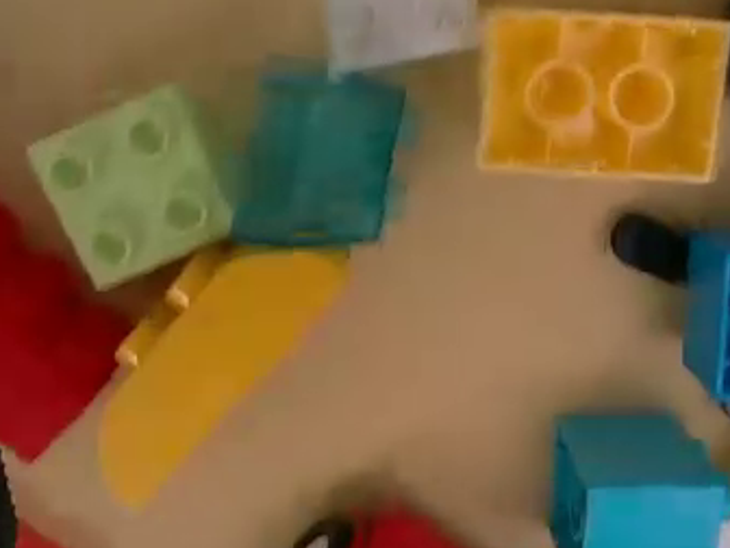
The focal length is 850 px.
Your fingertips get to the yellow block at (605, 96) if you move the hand 3.6 centimeters right, 1.3 centimeters up and 8.6 centimeters forward.
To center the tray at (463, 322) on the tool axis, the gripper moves 1.1 centimeters right and 4.8 centimeters down.
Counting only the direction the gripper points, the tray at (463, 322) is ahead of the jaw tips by 9.6 centimeters.
